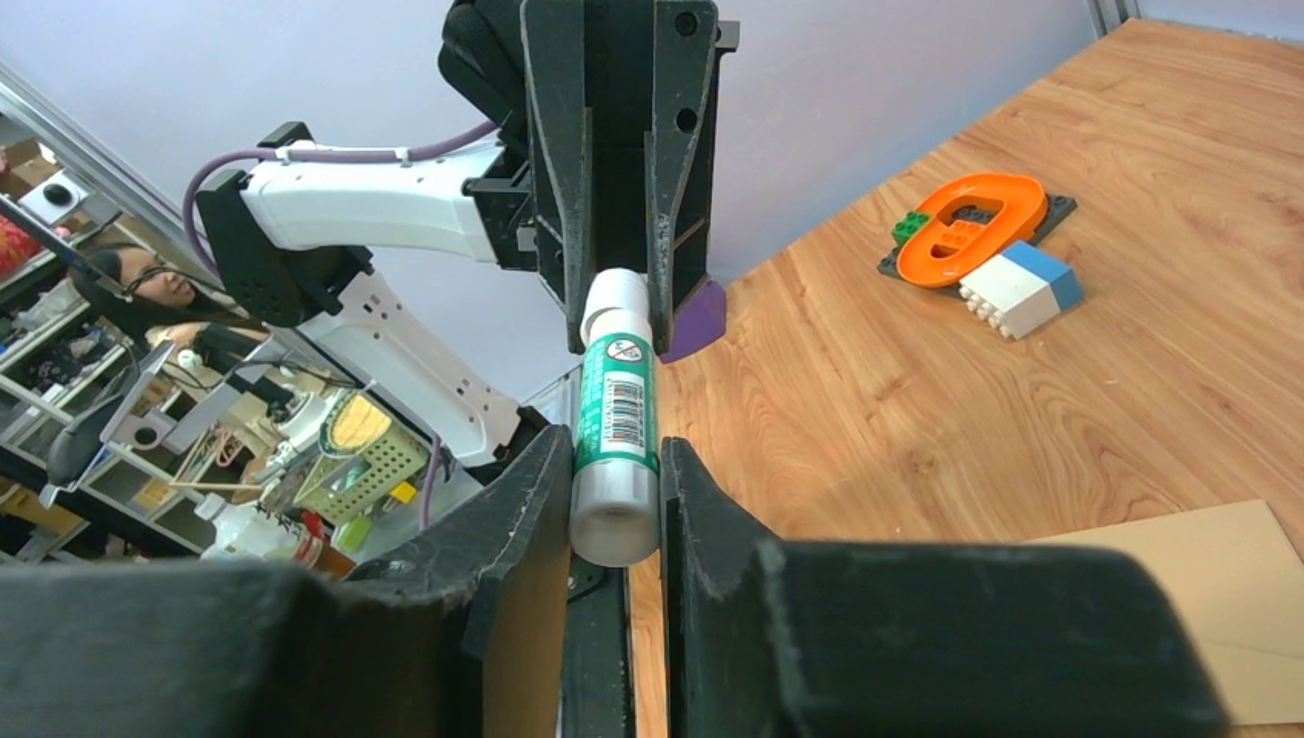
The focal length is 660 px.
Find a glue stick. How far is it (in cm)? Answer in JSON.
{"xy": [617, 465], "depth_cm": 12.0}
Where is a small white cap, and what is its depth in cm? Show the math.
Pixel: (617, 291)
Edge pixels: (586, 307), (648, 307)
Apparent size = 648 - 586 = 62 px
Actual size ≈ 1.8 cm
Depth = focal length · actual size / apparent size = 660 · 1.8 / 62 = 19.2 cm
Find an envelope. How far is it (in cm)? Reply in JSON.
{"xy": [1215, 552], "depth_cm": 34.4}
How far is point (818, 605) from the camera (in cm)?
3.2
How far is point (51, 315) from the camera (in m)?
3.689
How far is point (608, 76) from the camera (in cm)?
23.9
